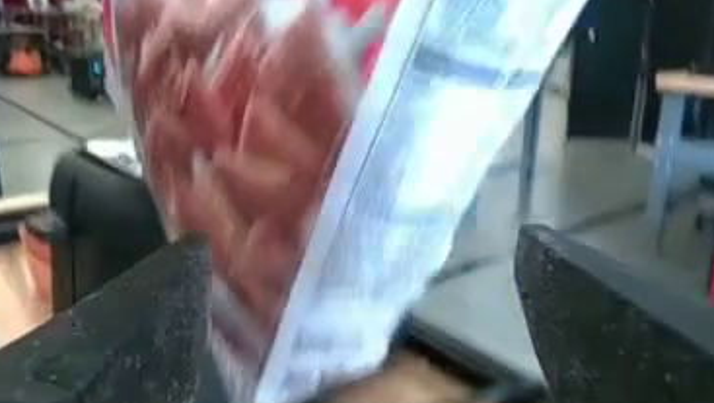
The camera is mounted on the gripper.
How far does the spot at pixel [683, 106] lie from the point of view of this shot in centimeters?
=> 275.8 cm
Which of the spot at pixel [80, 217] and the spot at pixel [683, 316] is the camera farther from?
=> The spot at pixel [80, 217]
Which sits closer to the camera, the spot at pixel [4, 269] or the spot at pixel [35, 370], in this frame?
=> The spot at pixel [35, 370]
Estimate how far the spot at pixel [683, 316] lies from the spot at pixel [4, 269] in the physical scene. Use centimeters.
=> 68.4 cm
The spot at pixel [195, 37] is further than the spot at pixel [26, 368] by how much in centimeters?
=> 14.0 cm
